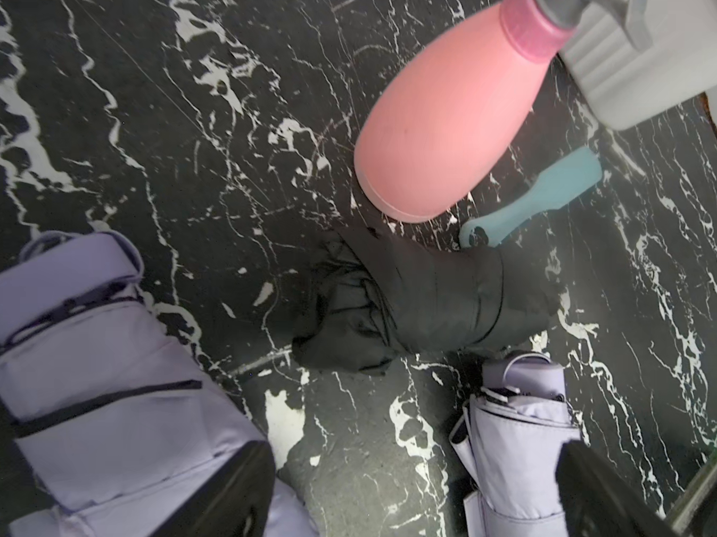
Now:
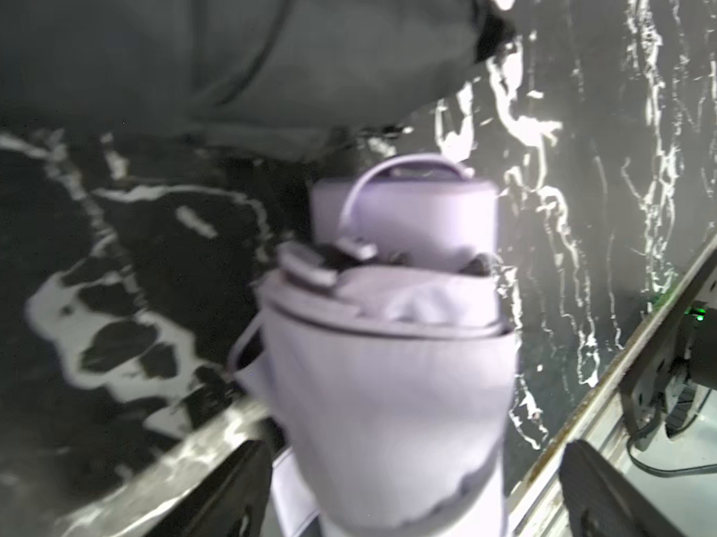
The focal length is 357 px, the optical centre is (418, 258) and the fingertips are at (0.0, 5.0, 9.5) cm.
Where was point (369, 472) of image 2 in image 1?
[523, 484]
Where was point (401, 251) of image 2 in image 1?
[527, 391]
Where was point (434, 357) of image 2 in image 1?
[545, 432]
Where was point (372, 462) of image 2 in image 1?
[524, 478]
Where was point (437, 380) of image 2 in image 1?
[547, 443]
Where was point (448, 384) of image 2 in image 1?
[551, 445]
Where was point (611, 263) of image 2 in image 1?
[656, 416]
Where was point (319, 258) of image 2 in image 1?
[497, 392]
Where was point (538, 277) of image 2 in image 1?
[598, 420]
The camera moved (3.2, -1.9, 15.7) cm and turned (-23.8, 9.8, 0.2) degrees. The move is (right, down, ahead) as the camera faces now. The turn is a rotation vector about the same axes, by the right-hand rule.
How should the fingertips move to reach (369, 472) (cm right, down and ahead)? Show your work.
In image 1: (523, 484)
Lens distortion: small, but non-square pixels can throw off triangulation
Estimated depth: about 8.0 cm
Right of the camera: about -1.1 cm
Down from the camera: about 4.5 cm
From the fingertips = (right, down, depth) - fingertips = (-1.1, 4.5, 8.0) - (0.0, 5.0, 9.5) = (-1.1, -0.5, -1.5) cm
Is that point where the fingertips would close? maybe
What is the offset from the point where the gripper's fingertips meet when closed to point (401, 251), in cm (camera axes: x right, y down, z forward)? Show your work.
In image 1: (527, 391)
Lens distortion: small
With the camera's turn undone = (527, 391) rotated by (23.8, -9.8, -0.2) degrees = (458, 235)
Parallax in x = 458 - 401 = 57 px
Pixels from centre = 458 - 418 = 40 px
Depth = (focal length * move right - pixels from centre * move ahead) / parallax = (357 * 3.2 - 40 * 15.7) / 57 = (1142.4 - 628) / 57 = 514.4 / 57 = 9.0 cm
Right of the camera = (x - centre x) * depth / focal length = (401 - 418) * 9.0 / 357 = -0.4 cm
Down from the camera = (y - centre y) * depth / focal length = (251 - 258) * 9.0 / 357 = -0.2 cm
From the fingertips = (right, down, depth) - fingertips = (-0.4, -0.2, 9.0) - (0.0, 5.0, 9.5) = (-0.4, -5.2, -0.5) cm
Is that point where the fingertips would close? no
